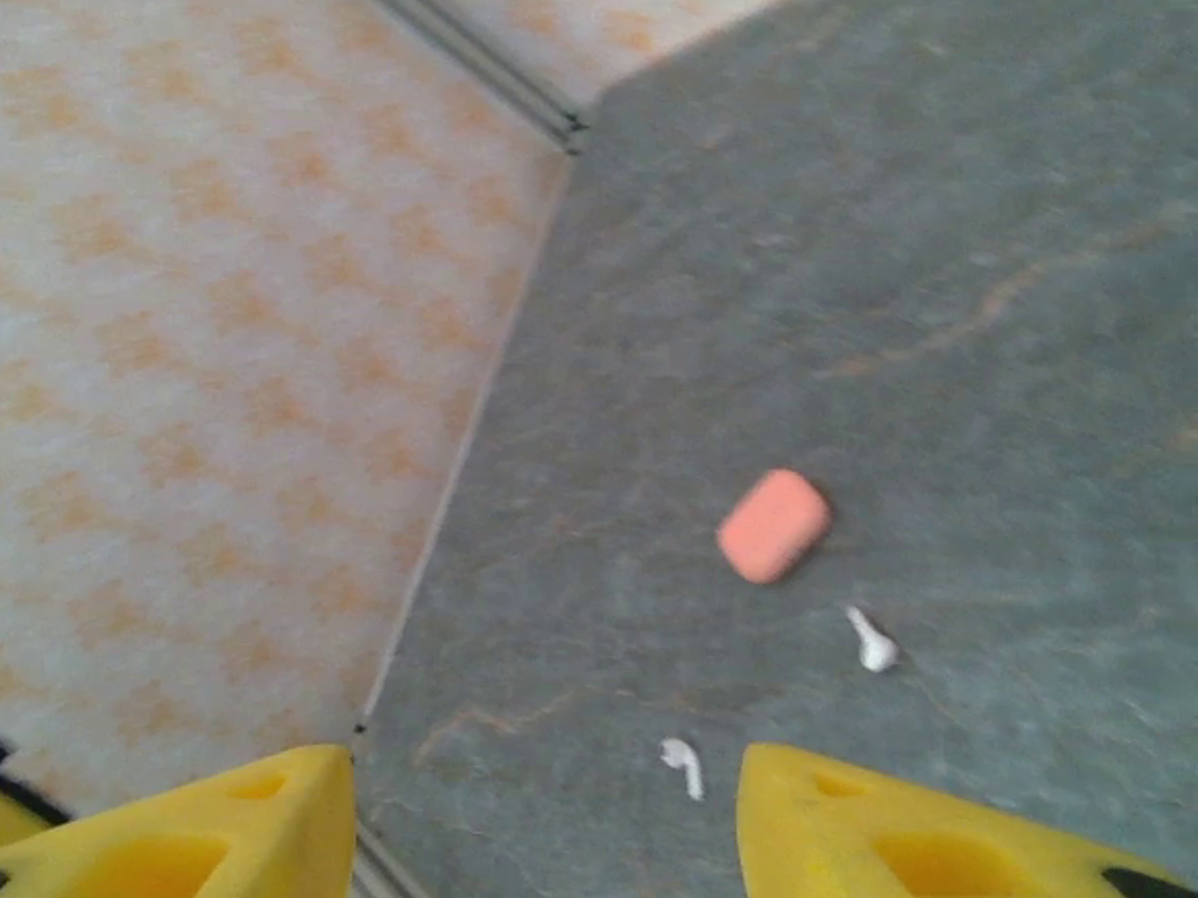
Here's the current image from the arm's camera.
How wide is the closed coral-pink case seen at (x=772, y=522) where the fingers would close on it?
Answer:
~6.1 centimeters.
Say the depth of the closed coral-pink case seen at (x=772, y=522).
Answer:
~42.4 centimeters.
